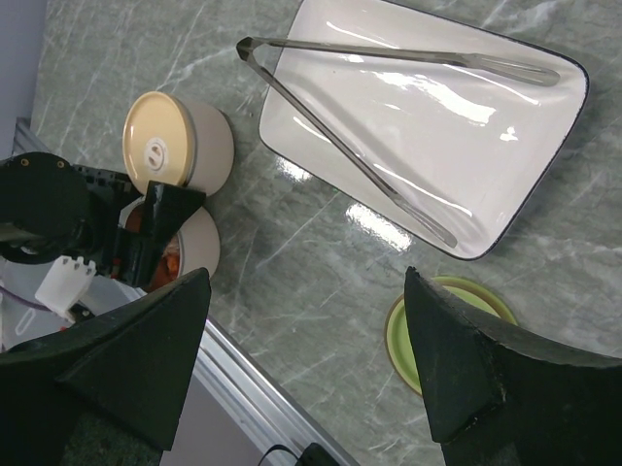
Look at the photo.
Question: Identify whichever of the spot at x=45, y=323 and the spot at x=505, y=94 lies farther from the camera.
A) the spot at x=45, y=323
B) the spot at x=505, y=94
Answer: A

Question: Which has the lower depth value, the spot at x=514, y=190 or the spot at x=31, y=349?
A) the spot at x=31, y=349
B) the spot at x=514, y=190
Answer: A

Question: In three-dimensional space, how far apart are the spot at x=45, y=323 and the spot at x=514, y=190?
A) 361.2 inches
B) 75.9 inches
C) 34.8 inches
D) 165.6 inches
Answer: C

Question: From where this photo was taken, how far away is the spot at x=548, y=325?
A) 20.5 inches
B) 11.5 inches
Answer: B

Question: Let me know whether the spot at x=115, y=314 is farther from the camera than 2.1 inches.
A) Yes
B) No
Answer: A

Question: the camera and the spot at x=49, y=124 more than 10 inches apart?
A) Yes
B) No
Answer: A

